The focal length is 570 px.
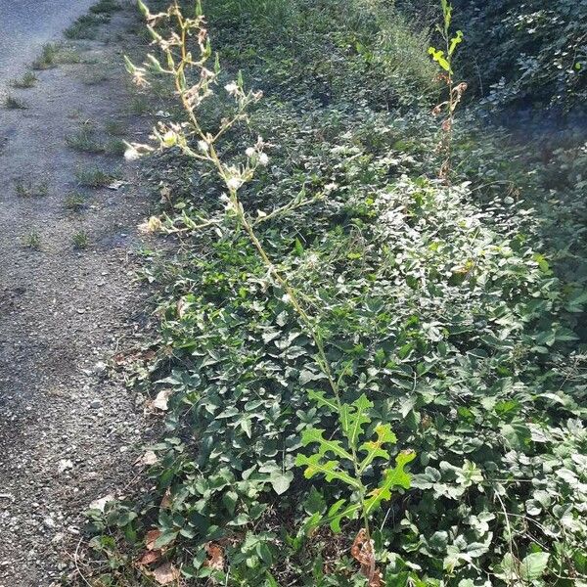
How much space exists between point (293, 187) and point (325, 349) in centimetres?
155

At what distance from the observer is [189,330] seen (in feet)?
9.80

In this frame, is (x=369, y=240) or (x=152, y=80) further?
(x=152, y=80)

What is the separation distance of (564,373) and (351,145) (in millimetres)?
2386

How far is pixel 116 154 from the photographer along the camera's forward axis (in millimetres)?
4801

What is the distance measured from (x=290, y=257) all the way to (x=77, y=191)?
2.09m

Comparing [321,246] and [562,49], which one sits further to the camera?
[562,49]

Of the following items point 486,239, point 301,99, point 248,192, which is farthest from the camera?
point 301,99

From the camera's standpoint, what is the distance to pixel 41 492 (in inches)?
98.4

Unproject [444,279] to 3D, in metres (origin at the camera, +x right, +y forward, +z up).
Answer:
(0.80, 3.00, 0.07)

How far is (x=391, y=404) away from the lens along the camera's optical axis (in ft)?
7.67

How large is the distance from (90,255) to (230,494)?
7.05 feet

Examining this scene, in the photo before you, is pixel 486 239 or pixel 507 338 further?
pixel 486 239

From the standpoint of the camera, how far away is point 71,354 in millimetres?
3121

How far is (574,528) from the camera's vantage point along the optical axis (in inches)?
75.4

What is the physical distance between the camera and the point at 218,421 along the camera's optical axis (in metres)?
2.54

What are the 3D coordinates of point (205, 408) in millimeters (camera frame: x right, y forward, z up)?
(-396, 2572, -520)

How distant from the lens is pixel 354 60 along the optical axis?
557 centimetres

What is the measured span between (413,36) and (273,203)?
10.8 feet

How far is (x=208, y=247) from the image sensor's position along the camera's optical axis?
3.62 metres

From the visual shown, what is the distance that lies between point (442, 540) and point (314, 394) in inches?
26.7

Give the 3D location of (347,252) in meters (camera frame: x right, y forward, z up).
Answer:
(0.31, 3.24, 0.23)

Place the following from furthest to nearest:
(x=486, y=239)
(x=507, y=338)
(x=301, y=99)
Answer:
1. (x=301, y=99)
2. (x=486, y=239)
3. (x=507, y=338)
